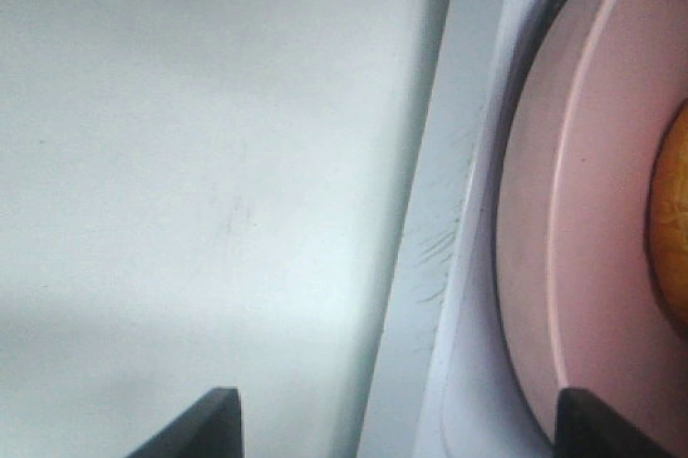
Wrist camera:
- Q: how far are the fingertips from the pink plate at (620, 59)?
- Approximately 0.173 m.
